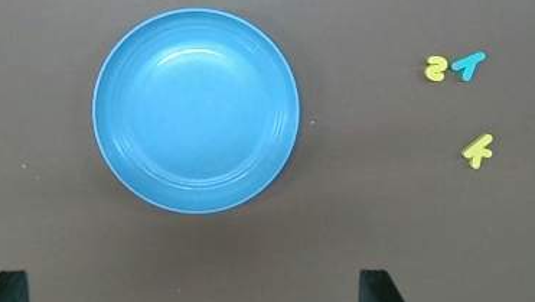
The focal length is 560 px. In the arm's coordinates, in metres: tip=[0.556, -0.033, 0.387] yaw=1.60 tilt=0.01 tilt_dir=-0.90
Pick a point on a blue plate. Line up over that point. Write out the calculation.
Blue plate: at (195, 104)
Spot straight below the gripper: (224, 97)
Error right in the image ~ -0.028 m
Error up in the image ~ -0.006 m
Image right, in the arm's axes = (cos(yaw), sin(yaw)) = (cos(1.60), sin(1.60)) = (-0.029, 1.000)
Image up, in the arm's axes = (-sin(yaw), cos(yaw)) = (-1.000, -0.029)
Move = error right * image right + error up * image up = -0.028 * (-0.029, 1.000) + (-0.006) * (-1.000, -0.029) = (0.007, -0.028) m
New position = tip + move = (0.556, -0.033) + (0.007, -0.028) = (0.563, -0.061) m
Length of the move = sqrt(0.007**2 + (-0.028)**2) = 0.029 m
Lined up to begin with (within 0.02 m)? 0.029 >= 0.02, so no
